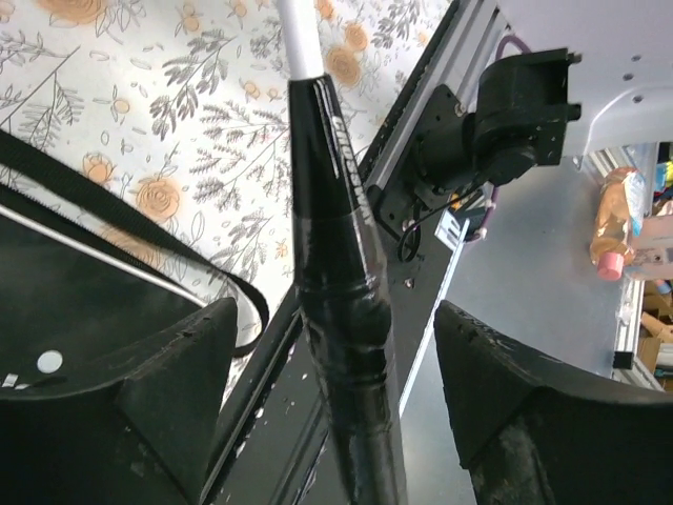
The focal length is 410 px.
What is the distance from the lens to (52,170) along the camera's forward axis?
0.778 feet

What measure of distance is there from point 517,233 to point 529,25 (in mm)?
305

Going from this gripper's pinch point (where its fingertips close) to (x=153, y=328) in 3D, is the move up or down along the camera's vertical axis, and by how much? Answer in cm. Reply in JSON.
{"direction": "down", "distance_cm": 2.4}

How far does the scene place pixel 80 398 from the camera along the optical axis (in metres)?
0.063

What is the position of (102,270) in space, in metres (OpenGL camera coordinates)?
(-0.135, -0.008, -0.233)

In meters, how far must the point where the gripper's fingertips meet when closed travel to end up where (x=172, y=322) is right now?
0.142

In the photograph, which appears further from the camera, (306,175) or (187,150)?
(187,150)

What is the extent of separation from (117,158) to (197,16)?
0.131 metres

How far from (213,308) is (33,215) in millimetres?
158

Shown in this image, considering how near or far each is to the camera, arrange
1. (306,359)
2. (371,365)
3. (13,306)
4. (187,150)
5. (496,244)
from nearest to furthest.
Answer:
1. (371,365)
2. (13,306)
3. (187,150)
4. (306,359)
5. (496,244)

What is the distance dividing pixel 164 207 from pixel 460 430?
0.233m

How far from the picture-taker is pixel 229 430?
10.99 inches

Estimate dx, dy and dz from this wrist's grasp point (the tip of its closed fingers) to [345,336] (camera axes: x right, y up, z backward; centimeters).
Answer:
(0.4, 0.0, 5.2)

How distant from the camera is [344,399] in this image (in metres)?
0.107

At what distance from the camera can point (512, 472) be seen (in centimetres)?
8.1

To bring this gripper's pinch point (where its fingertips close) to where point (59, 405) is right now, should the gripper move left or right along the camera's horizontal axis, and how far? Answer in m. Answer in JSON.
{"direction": "left", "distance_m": 0.037}

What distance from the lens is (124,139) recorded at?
0.264m

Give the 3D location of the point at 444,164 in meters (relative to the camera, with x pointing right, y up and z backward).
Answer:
(0.101, 0.087, -0.389)

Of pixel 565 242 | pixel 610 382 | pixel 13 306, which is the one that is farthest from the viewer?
pixel 565 242

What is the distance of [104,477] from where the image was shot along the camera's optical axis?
0.226 ft

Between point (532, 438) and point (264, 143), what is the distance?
29.5 cm

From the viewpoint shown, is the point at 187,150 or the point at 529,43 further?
the point at 529,43

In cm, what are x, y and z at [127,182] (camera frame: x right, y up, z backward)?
(-13.5, 4.8, -26.2)

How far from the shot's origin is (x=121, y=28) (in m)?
0.272

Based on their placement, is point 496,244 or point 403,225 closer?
point 403,225

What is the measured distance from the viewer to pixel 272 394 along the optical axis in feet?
0.983

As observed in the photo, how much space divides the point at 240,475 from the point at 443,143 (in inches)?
12.72
